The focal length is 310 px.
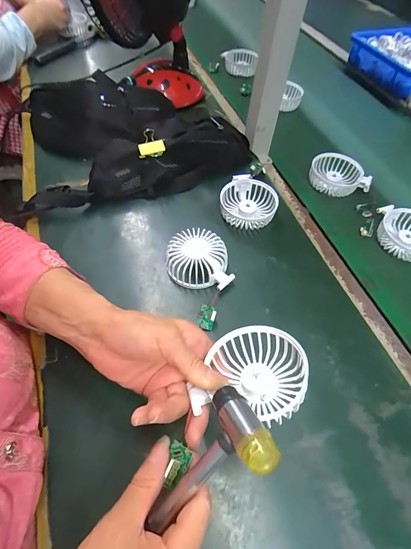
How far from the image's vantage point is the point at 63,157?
57.2cm

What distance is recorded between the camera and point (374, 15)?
1243mm

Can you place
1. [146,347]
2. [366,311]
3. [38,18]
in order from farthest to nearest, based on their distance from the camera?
[38,18]
[366,311]
[146,347]

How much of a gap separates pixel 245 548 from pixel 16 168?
3.818 feet

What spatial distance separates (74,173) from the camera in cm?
55.2

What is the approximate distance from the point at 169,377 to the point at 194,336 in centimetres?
4.3

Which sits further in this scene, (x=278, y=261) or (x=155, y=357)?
(x=278, y=261)

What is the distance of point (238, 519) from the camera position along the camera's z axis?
11.29 inches

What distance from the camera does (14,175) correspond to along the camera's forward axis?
3.378ft

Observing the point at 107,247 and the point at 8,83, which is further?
the point at 8,83

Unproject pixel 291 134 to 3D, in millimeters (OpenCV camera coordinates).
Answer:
(195, -317, 693)

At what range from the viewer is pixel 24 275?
304 mm

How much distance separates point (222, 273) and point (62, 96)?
487 millimetres

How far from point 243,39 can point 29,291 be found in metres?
1.06

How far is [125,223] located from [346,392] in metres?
0.40

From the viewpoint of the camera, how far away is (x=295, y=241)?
469mm

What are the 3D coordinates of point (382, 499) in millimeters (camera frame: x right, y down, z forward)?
(171, 217, 294)

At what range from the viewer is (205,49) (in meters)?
0.81

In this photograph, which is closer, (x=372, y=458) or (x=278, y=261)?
(x=372, y=458)

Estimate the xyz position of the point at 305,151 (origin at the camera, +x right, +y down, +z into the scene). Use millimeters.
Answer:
(223, -273, 678)

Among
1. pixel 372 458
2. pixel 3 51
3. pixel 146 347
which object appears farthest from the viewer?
pixel 3 51

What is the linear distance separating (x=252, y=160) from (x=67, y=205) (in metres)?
0.33

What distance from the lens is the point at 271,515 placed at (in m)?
0.29
